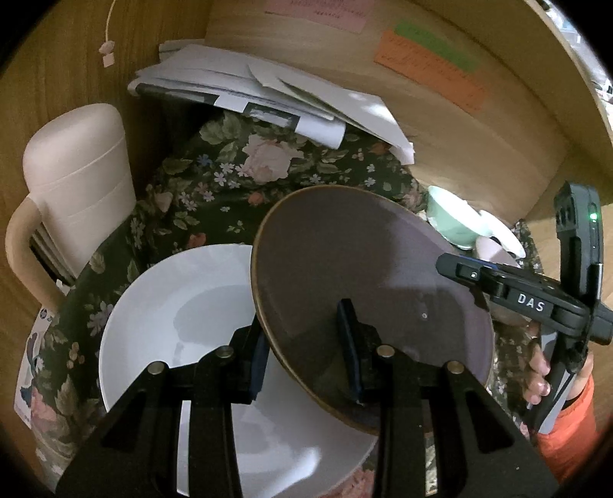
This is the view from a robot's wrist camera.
1. How much more distant from the viewpoint is the floral cloth near <230, 180> than the white plate near <180, 307>?
about 8.8 cm
2. Where along the depth axis is the spot at <371, 88>, counting from the camera?
about 29.2 cm
3. Of the spot at <276, 336> and the purple-grey plate near <364, 268>, which lies nearer to the camera?
the spot at <276, 336>
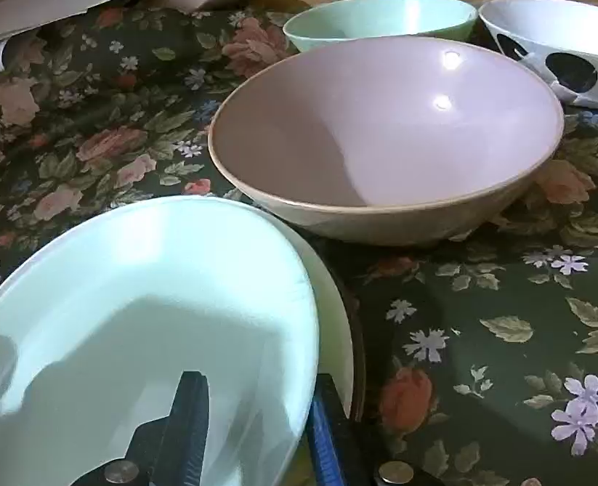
4. How much more distant from the viewpoint is the spot at <398, 151> than the spot at <431, 385>?
about 9.5 cm
5. Where along the depth axis is the mint plate near <132, 350>, counting from the camera?
about 16.4 cm
6. Of the spot at <399, 335> and the spot at <314, 437>, which lies nearer to the camera?
the spot at <314, 437>
